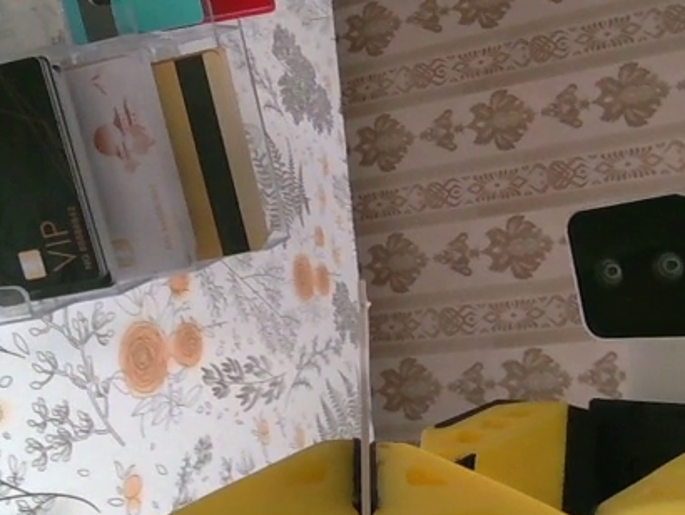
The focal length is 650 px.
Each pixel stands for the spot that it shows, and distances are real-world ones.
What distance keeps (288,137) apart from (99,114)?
31.3cm

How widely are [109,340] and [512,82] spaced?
0.535 metres

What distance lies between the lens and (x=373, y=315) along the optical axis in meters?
0.747

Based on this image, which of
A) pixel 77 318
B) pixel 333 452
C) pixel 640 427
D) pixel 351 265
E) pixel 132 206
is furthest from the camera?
pixel 351 265

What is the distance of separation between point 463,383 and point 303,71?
36.5 centimetres

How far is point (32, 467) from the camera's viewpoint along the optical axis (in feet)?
0.914

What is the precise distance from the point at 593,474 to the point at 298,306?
366 millimetres

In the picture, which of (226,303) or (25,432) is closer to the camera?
(25,432)

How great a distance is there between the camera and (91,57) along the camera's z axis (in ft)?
0.838

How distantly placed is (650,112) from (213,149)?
0.533 meters

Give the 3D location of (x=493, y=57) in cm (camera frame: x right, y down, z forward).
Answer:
(16.8, -22.2, 71.4)

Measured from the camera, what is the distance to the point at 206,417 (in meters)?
0.401

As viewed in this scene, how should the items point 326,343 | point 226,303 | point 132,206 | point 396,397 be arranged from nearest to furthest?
point 132,206 → point 226,303 → point 326,343 → point 396,397

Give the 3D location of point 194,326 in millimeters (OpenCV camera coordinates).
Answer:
(-90, 42, 401)

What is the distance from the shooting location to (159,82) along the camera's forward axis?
270 mm

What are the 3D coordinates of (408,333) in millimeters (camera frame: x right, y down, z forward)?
(74, 84, 729)

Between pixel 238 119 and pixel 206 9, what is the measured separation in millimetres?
48

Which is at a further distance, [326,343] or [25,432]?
[326,343]

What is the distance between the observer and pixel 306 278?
559 millimetres

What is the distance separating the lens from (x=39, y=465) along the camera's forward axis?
282 millimetres

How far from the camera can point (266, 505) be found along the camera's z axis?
73 millimetres

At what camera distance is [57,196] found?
24.7 cm

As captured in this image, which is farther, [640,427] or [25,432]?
[25,432]
